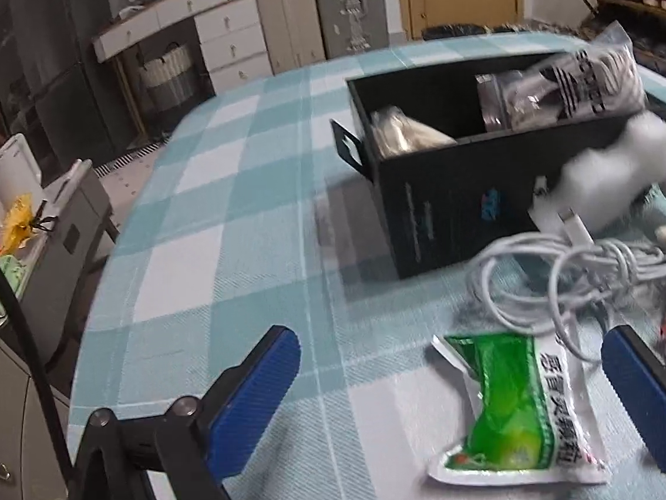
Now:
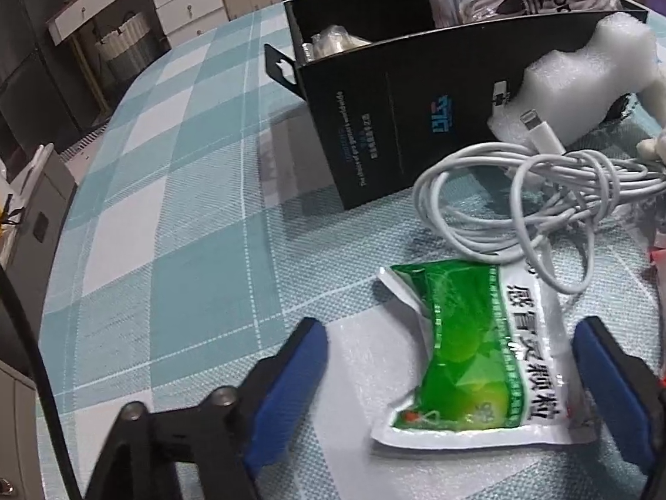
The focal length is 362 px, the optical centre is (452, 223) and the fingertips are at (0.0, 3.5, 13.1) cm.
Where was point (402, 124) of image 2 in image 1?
[457, 212]
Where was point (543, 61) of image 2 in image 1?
[578, 159]
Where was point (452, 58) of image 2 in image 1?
[502, 158]
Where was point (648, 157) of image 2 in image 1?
[665, 241]
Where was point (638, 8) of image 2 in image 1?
[662, 104]
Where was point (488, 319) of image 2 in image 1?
[525, 381]
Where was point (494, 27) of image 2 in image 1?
[539, 134]
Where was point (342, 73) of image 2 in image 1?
[412, 168]
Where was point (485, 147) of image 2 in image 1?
[528, 237]
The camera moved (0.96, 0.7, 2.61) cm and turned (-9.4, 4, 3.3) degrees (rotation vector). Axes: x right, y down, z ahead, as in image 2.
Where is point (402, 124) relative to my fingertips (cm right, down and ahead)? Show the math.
Match in image 1: (457, 212)
Lens distortion: too large to triangulate
Depth by eye ~ 14.0 cm
Right of the camera ~ -2.0 cm
Down from the camera ~ -4.0 cm
Offset = (right, down, depth) - fingertips = (-2.0, -4.0, 14.0) - (0.0, 3.5, 13.1) = (-2.0, -7.5, 0.9) cm
Would the fingertips close on that exact spot? no
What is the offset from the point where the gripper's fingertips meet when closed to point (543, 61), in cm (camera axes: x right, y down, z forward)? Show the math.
Match in image 1: (578, 159)
Lens distortion: too large to triangulate
Depth by eye ~ 14.2 cm
Right of the camera ~ 4.0 cm
Down from the camera ~ -7.0 cm
Offset = (right, down, depth) - fingertips = (4.0, -7.0, 14.2) - (0.0, 3.5, 13.1) = (4.0, -10.5, 1.1) cm
Would the fingertips close on that exact spot? no
